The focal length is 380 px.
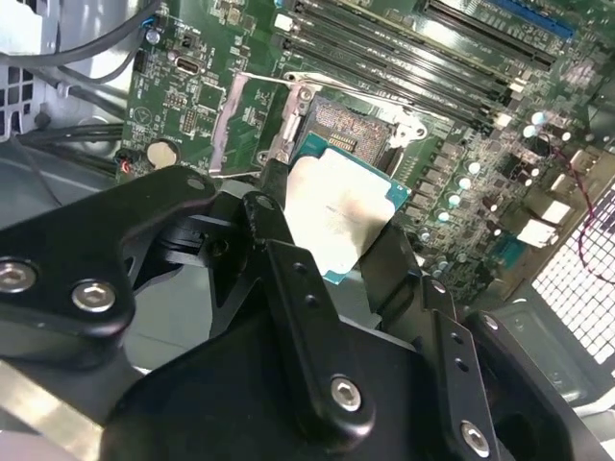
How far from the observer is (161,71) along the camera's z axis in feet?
0.798

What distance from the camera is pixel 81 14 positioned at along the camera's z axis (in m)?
0.241

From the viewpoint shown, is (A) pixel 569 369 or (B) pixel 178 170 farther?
(A) pixel 569 369

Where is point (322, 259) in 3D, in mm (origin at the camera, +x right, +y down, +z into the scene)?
(7, 13, 155)

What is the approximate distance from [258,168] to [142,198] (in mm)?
189

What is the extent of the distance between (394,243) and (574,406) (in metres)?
0.147

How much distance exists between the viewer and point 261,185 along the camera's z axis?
13.2 centimetres

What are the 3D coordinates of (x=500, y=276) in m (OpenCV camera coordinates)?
(0.153, 0.038, 0.298)

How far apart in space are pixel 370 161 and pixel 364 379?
218 mm

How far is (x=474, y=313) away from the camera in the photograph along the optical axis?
11.5 centimetres

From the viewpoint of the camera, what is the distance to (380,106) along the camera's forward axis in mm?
252

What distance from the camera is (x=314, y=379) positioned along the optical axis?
0.061 meters

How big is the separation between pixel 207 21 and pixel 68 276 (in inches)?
8.50

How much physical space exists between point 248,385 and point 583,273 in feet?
0.835

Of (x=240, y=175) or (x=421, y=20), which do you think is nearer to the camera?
(x=421, y=20)

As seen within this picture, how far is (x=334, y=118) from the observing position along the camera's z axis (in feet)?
0.835

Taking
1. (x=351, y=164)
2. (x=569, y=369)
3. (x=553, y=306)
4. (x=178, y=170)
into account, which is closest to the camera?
(x=178, y=170)

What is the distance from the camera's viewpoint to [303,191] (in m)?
0.140

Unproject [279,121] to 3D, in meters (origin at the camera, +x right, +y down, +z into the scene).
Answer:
(-0.018, -0.073, 0.259)

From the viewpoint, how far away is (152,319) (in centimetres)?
19.5

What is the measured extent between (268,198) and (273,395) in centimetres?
6.5

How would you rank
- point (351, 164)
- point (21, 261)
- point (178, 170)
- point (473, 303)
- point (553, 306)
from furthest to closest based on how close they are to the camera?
point (473, 303)
point (553, 306)
point (351, 164)
point (178, 170)
point (21, 261)
